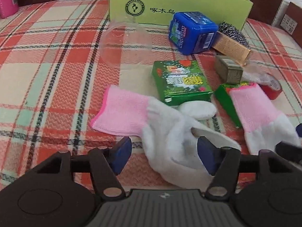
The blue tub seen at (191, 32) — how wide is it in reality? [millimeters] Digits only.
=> 79
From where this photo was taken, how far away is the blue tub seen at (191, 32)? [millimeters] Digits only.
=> 249
